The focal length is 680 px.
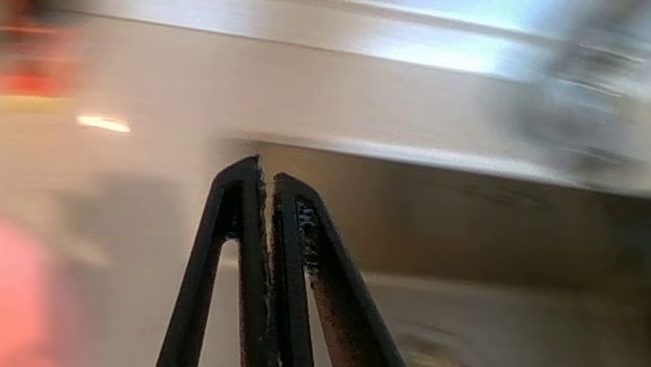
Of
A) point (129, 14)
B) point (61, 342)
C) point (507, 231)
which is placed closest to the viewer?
point (61, 342)

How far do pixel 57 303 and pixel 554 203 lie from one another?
43.9 centimetres

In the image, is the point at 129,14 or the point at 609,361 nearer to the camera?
the point at 129,14

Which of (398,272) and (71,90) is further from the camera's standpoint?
(398,272)

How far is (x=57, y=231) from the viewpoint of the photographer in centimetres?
42.1

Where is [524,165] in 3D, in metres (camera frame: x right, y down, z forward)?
(0.160, -0.013, 0.612)

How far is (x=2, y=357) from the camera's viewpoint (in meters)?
0.36

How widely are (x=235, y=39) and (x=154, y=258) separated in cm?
21.3

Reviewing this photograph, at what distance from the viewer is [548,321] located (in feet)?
2.55

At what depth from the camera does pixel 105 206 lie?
1.459 ft

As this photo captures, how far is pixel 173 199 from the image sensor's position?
468 mm

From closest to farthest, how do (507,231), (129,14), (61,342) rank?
(61,342), (129,14), (507,231)

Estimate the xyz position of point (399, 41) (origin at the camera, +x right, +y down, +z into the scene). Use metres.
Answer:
(0.057, -0.116, 0.595)

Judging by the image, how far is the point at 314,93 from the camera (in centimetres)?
56.8

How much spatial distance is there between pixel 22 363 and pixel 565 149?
0.47 m

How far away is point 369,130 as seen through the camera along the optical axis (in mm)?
569

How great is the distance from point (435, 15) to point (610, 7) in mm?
129

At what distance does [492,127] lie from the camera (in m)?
0.62

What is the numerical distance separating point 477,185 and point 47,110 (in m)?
0.36

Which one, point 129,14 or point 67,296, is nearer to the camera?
point 67,296

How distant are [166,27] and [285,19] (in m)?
0.10

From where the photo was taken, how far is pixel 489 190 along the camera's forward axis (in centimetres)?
61.9

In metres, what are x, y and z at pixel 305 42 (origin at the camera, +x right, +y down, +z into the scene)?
(-0.020, -0.115, 0.581)
